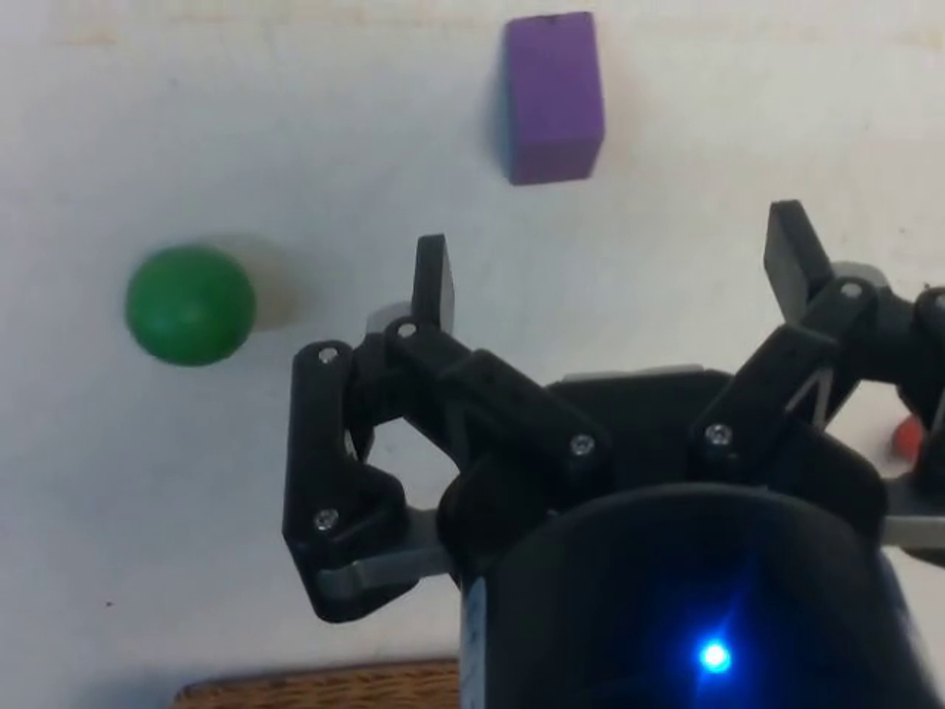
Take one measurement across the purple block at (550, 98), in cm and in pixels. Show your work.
Real size: about 2.9 cm
Opposite edges: (509, 99), (600, 97)
Size in pixels = sqrt((600 - 509)^2 + (99 - 97)^2) = 91 px
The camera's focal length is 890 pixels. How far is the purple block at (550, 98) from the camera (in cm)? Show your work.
Distance from the camera = focal length * real size / size in pixels = 890 * 2.9 / 91 = 28.4 cm
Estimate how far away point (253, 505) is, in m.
0.410
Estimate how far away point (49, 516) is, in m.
0.404
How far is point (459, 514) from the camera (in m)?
0.139
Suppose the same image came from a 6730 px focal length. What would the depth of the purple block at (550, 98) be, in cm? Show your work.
Distance from the camera = focal length * real size / size in pixels = 6730 * 2.9 / 91 = 214.5 cm
